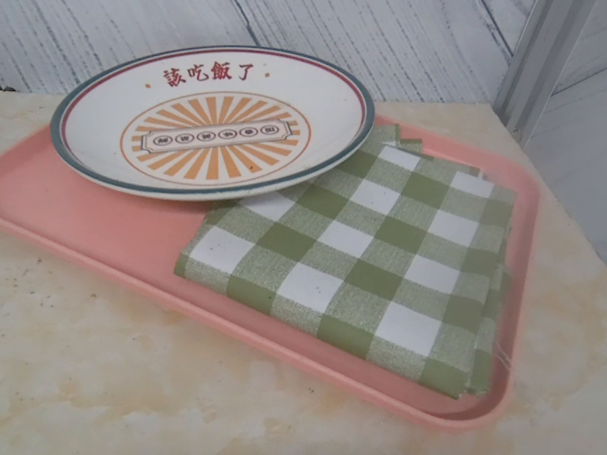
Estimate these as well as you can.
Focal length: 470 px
- Camera distance of the surface at (413, 59), in inches? Number only.
= 17.0
- From this vantage point, how far off is the surface at (150, 234), in inches? Number only.
= 10.2
- Say which is more distant from the camera: the surface at (577, 242) or the surface at (599, 400).
= surface at (577, 242)
- Of the two, the surface at (452, 151) and the surface at (261, 377), which one is farther back?
= surface at (452, 151)
